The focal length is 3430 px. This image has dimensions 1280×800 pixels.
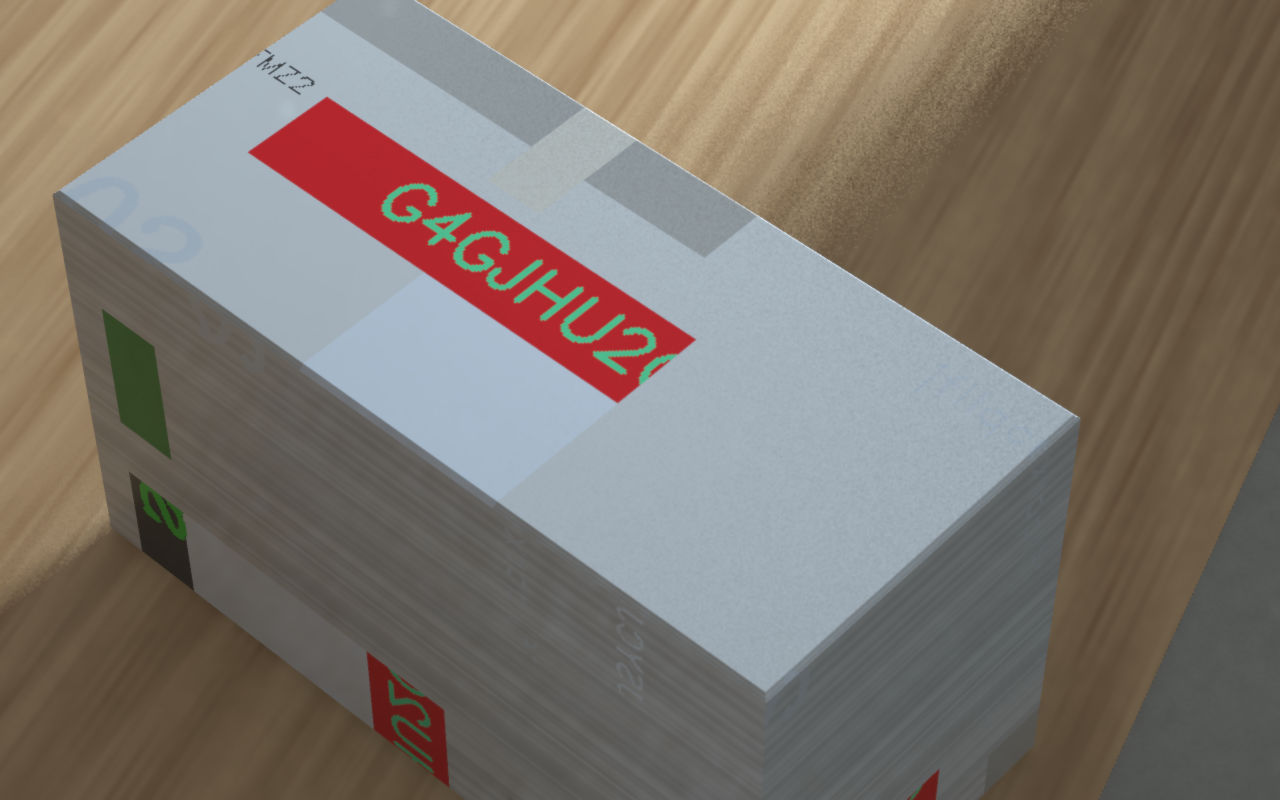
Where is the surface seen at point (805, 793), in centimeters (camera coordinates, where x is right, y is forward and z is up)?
(2.2, 44.6, -5.1)

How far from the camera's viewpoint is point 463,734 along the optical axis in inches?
19.15

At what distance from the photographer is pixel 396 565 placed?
470mm

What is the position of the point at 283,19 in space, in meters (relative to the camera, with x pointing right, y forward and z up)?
(-0.064, 0.614, 0.068)

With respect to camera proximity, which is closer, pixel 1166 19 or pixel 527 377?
pixel 527 377

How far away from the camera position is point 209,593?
521mm

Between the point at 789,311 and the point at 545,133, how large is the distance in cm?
4.8

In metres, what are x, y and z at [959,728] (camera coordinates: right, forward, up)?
(0.044, 0.477, -0.046)

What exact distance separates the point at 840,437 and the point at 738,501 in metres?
0.02

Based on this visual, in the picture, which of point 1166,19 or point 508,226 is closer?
point 508,226

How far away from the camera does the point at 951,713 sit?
0.47 metres

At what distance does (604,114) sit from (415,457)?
16.2 centimetres

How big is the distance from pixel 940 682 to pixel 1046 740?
50 mm

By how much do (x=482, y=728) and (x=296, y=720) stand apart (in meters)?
0.04

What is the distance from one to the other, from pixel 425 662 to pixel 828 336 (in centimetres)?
7.5

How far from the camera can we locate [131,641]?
1.704 feet

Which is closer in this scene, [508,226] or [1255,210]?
[508,226]

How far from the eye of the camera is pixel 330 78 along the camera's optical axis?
495mm

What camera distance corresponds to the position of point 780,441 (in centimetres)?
44.8

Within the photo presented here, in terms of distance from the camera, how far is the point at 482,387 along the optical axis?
45.4 centimetres

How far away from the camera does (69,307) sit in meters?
0.57
